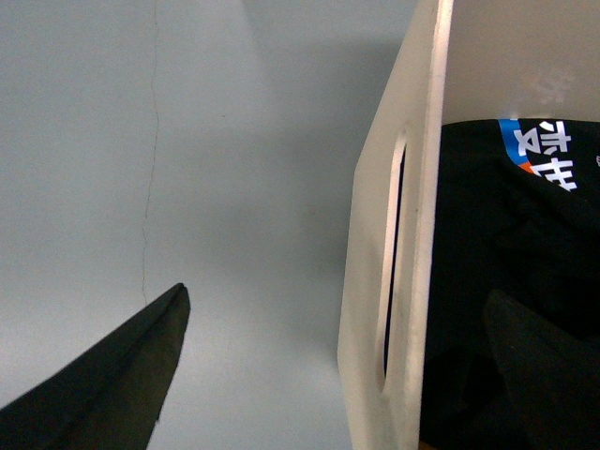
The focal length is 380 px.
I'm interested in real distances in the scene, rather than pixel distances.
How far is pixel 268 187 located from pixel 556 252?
22.6cm

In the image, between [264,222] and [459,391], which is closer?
[459,391]

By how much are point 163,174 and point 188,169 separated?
0.023 metres

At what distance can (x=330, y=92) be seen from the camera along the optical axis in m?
0.338

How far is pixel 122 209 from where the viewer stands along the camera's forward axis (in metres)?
0.327

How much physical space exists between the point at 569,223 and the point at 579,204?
1.6 centimetres

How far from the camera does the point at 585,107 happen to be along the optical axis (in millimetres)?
274

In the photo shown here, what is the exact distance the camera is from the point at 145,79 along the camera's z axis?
344 mm

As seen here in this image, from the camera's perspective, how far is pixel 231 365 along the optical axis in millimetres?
307

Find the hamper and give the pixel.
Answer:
(412, 187)

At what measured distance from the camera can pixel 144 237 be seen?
323 mm

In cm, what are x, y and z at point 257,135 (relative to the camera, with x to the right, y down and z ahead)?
(-3.8, -8.5, 33.5)

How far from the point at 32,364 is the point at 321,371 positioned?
0.240 m

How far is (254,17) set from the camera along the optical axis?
0.350m

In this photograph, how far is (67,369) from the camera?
0.066 metres

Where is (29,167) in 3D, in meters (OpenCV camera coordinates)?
(-0.243, -0.057, 0.334)
